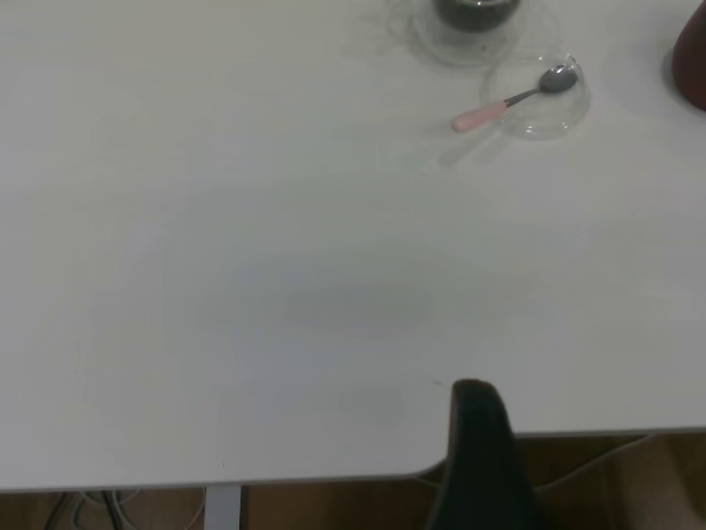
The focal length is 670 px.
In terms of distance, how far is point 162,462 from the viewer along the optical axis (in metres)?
0.452

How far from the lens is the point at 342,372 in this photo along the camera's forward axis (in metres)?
0.476

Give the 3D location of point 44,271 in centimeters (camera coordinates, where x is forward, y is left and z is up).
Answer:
(51.0, 23.6, 0.1)

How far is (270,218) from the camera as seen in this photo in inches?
20.81

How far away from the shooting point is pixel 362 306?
1.629ft

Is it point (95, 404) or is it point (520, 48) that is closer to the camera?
point (95, 404)

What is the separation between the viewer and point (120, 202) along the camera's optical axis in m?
0.534

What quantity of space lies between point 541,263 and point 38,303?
1.224ft

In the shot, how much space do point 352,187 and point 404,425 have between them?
7.62 inches

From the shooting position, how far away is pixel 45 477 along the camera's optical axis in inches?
17.67

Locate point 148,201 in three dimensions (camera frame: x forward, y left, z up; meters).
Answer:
(0.535, 0.167, 0.056)

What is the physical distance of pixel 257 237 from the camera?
1.709ft

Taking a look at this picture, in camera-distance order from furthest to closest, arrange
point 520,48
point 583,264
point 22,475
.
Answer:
point 520,48 → point 583,264 → point 22,475

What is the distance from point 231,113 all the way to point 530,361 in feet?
1.036

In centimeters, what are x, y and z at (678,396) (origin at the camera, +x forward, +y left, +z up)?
(46.8, -21.8, -8.5)

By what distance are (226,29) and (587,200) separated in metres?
0.347

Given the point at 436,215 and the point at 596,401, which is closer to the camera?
the point at 596,401

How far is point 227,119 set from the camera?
1.864 ft

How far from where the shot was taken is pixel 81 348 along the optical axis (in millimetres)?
485

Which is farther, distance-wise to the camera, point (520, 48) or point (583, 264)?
point (520, 48)

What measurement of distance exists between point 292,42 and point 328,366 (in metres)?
0.301

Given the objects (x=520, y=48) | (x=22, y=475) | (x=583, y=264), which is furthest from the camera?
(x=520, y=48)

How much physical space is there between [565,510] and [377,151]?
887mm
